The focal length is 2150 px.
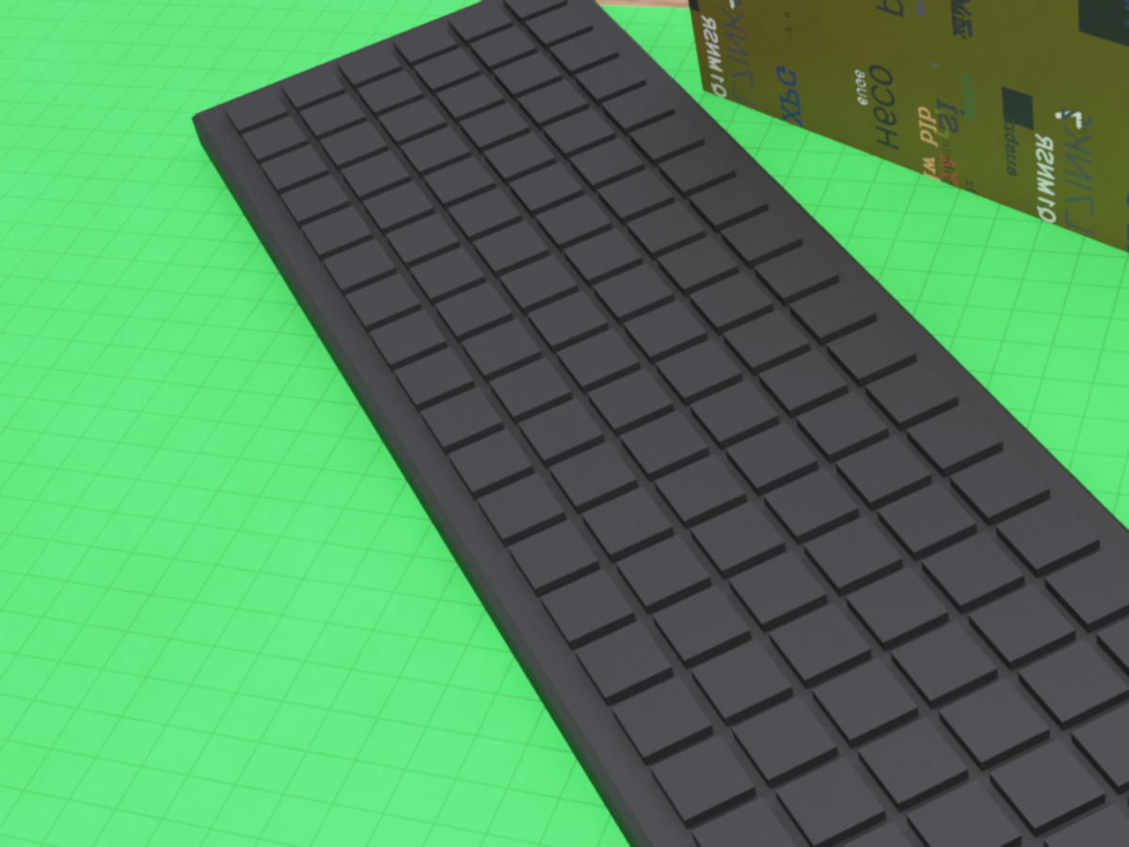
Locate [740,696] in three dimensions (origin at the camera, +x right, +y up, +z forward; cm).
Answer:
(3.7, -5.7, 45.2)

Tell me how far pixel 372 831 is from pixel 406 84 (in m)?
0.269

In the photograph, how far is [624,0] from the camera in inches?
79.05

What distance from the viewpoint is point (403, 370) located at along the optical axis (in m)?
0.553

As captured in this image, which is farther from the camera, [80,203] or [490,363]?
[80,203]

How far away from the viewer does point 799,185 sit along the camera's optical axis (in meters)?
0.609

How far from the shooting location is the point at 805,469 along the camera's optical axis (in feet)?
1.642

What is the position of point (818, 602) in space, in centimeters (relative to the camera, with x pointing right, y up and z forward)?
(5.6, -3.9, 47.0)

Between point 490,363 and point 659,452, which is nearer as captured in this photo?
point 659,452

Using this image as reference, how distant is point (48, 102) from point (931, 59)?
308mm

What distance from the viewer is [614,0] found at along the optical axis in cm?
201.1

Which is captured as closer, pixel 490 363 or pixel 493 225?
pixel 490 363

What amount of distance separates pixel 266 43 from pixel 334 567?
25.6 cm

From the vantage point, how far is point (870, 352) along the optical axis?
52.5 cm

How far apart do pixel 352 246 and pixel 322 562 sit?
0.109 meters

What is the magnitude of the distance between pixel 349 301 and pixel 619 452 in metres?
0.101

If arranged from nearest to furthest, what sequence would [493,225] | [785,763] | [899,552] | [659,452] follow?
[785,763], [899,552], [659,452], [493,225]

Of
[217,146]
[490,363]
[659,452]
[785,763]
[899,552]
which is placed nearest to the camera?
[785,763]

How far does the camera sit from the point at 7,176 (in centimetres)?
68.9

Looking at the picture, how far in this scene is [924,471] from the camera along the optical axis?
49.1 centimetres

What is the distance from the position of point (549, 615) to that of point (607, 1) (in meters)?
1.592

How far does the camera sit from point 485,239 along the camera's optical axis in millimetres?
588

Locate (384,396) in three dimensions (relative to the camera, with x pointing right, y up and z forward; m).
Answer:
(-0.046, 0.007, 0.551)
